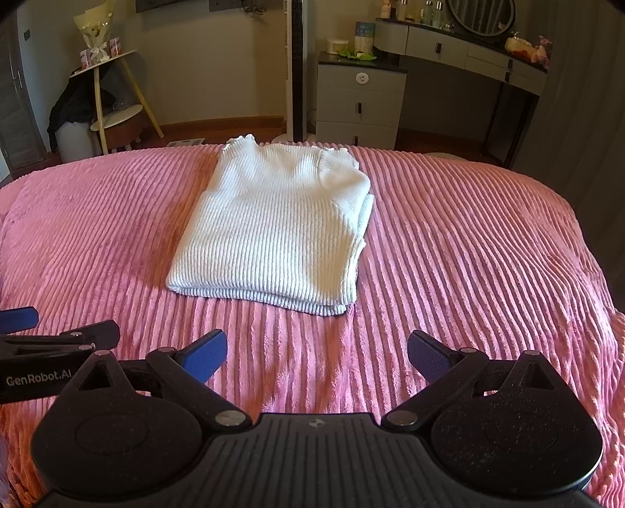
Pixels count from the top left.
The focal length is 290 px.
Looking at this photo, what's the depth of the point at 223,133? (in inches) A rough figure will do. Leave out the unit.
66
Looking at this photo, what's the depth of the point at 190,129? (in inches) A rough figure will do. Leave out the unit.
67
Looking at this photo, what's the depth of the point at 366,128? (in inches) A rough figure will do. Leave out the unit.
50
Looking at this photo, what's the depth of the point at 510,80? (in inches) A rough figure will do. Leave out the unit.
38
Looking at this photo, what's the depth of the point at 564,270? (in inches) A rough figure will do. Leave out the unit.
12
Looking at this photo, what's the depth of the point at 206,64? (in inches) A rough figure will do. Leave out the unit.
54
